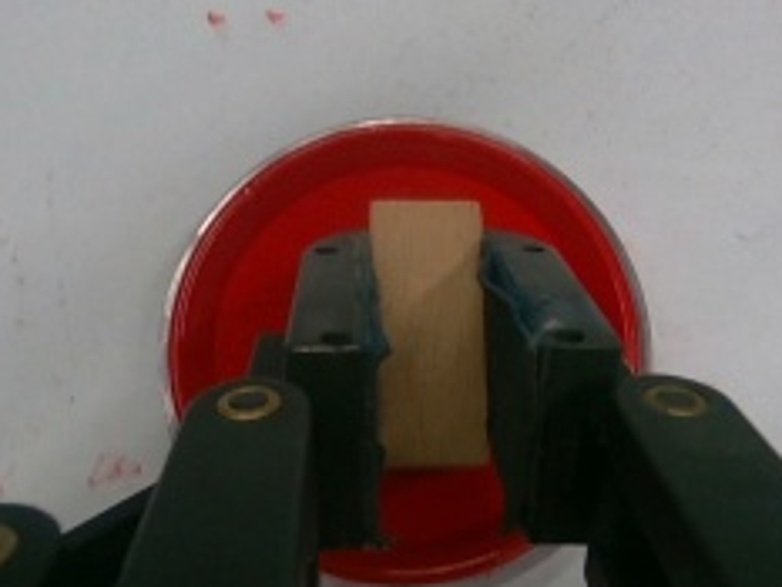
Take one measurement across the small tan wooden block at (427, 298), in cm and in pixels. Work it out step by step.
True size ≈ 3.8 cm
Edge pixels: (425, 201), (433, 462)
Apparent size = √((433 - 425)² + (462 - 201)²) = 261 px
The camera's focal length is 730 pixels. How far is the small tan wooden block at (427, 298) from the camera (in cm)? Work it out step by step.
Distance from the camera = focal length · true size / apparent size = 730 · 3.8 / 261 = 10.6 cm
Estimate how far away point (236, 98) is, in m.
0.14
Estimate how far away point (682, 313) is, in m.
0.13
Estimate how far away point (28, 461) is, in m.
0.13
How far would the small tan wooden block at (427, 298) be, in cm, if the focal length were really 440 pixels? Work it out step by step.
Distance from the camera = focal length · true size / apparent size = 440 · 3.8 / 261 = 6.4 cm
